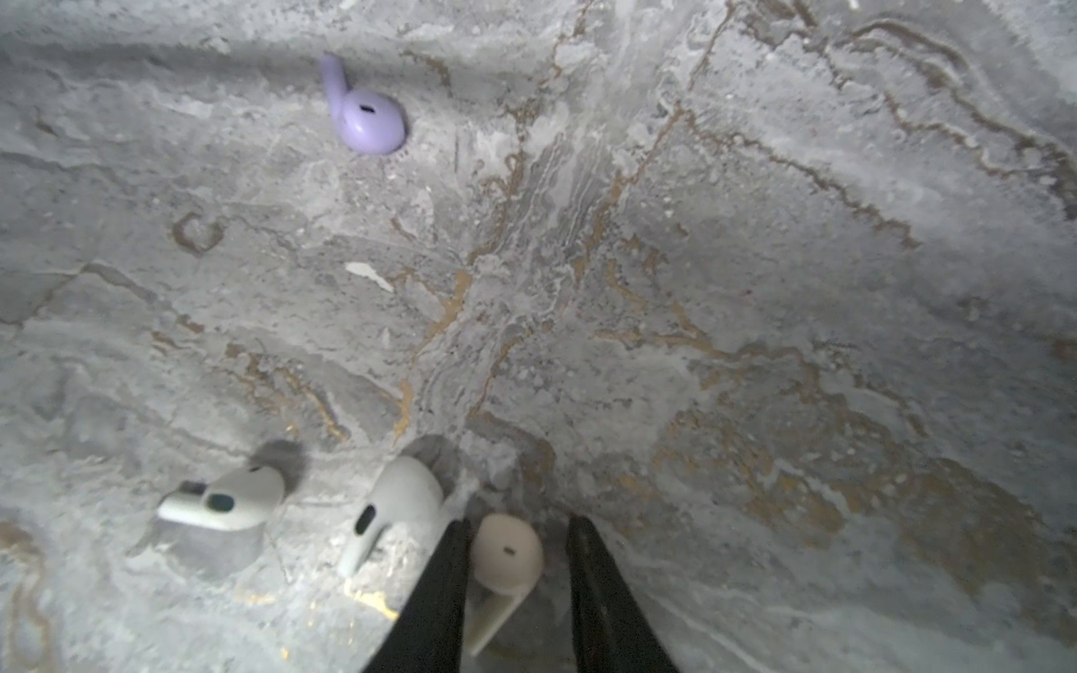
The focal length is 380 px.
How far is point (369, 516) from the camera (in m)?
0.092
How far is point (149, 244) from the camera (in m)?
0.107
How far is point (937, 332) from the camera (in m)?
0.101
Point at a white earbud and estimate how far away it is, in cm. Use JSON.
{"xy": [237, 503], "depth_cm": 8.5}
